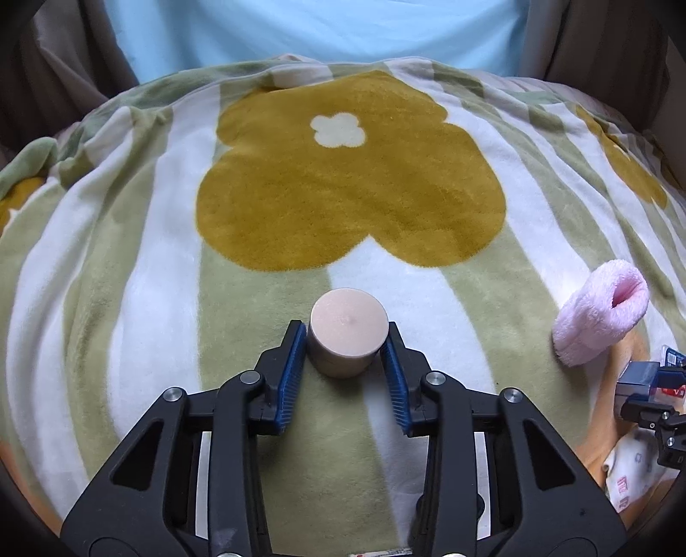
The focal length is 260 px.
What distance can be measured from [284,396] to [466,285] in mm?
112

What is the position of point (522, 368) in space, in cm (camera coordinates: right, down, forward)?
(10.0, 4.9, 11.3)

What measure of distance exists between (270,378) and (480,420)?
6.9cm

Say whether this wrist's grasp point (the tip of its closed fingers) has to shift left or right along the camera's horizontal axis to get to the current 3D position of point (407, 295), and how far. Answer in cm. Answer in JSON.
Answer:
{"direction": "right", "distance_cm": 3.5}

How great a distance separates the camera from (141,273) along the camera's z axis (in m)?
0.12

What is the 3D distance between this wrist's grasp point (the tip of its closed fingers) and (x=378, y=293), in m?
0.03

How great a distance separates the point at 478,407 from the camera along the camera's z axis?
2.64 inches

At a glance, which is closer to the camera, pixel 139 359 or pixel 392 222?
pixel 139 359

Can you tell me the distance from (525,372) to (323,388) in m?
0.11

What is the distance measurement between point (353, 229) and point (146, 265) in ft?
0.41

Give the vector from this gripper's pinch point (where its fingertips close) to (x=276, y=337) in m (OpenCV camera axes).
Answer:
(-0.029, -0.007, -0.013)

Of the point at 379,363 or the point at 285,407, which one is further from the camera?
the point at 379,363

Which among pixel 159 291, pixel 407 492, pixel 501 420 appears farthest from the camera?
pixel 159 291

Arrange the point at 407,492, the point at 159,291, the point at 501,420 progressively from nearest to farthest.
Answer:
the point at 501,420
the point at 407,492
the point at 159,291

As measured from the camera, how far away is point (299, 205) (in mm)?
148

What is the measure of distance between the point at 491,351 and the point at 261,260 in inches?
5.23

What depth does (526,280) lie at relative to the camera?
0.14 metres

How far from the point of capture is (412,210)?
150 mm

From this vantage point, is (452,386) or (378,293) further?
(378,293)

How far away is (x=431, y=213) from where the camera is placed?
0.15 metres

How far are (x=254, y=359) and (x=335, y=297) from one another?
4.7cm

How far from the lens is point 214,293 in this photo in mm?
124

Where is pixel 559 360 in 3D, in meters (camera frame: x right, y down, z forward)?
(0.128, 0.048, 0.108)

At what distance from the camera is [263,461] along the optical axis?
9.2 centimetres

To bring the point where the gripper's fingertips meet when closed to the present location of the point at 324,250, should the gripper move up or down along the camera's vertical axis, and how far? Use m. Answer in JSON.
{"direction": "up", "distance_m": 0.049}

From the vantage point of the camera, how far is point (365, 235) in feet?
0.47

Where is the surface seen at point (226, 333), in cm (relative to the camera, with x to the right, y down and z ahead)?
(-5.4, 2.6, 11.5)
